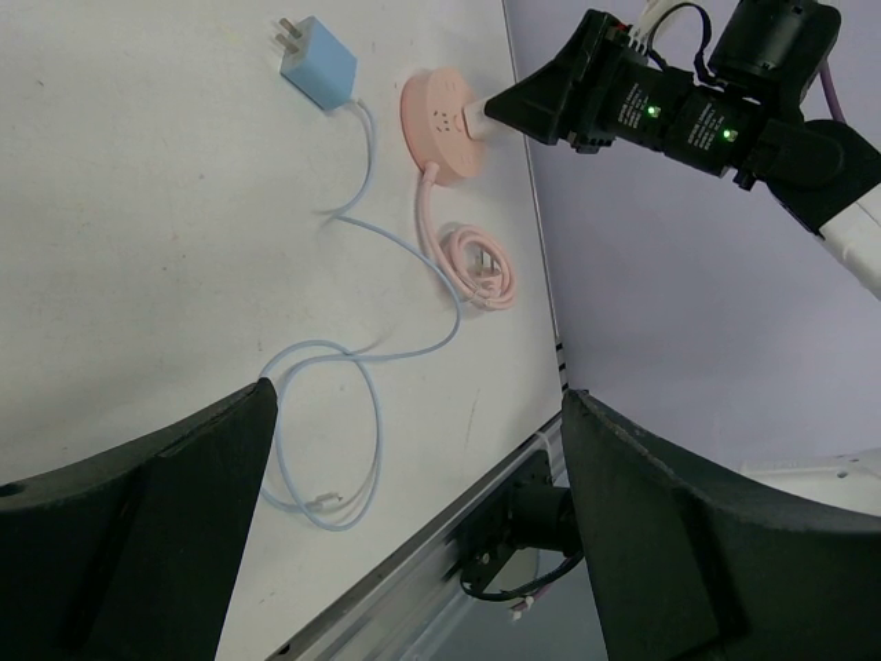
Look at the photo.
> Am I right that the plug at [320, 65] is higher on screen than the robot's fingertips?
yep
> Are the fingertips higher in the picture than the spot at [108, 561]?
yep
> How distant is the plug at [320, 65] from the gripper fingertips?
29.3 centimetres
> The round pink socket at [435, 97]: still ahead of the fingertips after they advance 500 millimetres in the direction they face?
nope
